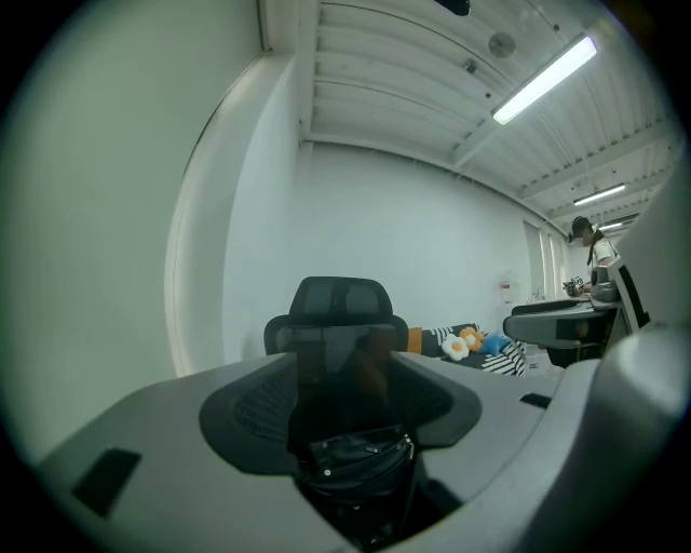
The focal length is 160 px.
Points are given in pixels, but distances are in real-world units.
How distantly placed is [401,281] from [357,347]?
126.7 cm

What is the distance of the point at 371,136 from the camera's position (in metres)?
1.58

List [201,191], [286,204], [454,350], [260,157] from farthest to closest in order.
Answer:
[454,350], [286,204], [260,157], [201,191]

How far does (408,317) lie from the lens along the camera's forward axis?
5.444 feet

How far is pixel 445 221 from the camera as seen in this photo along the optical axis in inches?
72.57

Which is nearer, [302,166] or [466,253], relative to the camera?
[302,166]

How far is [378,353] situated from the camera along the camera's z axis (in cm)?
56.3

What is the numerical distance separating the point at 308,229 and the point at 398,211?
1.03 meters

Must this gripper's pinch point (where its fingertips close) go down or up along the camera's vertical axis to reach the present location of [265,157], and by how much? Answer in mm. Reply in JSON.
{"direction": "up", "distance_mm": 591}

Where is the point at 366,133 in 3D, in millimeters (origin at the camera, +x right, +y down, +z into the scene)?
(287, -1700, 1574)

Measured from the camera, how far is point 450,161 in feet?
5.86

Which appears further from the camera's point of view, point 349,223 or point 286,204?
point 349,223

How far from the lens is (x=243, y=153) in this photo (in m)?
0.42

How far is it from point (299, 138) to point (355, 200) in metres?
0.95

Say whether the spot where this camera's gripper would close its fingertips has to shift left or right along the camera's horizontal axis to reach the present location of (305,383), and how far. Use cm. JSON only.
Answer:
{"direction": "left", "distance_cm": 13.6}

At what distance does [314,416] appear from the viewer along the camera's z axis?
458mm

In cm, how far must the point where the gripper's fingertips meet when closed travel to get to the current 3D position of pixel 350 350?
49.2

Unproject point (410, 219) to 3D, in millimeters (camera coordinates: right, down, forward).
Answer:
(789, -649, 1754)

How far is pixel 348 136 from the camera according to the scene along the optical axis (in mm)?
1530

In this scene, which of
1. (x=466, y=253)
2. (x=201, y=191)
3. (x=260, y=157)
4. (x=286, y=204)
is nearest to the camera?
(x=201, y=191)

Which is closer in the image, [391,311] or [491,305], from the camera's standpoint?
[391,311]

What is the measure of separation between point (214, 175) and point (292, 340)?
613 mm

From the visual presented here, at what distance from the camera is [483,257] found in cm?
191.5

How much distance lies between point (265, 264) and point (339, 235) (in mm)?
956

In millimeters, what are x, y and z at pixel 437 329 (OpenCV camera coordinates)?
(1099, 626, 1681)

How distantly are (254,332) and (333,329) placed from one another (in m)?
0.35

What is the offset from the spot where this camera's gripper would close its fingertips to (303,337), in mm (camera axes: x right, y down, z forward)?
(-139, 157, 418)
